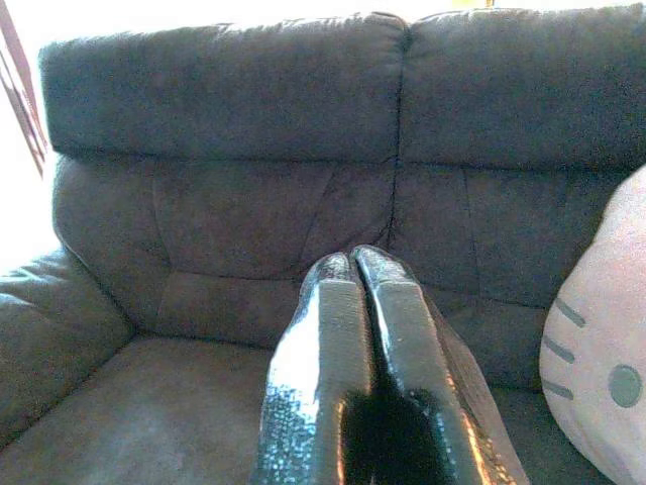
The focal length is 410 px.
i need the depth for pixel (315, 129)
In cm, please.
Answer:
60.3cm
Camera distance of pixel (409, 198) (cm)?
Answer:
59.7cm
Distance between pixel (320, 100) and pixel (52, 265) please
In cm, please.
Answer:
57.4cm
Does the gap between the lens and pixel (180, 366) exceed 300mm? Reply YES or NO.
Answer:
YES
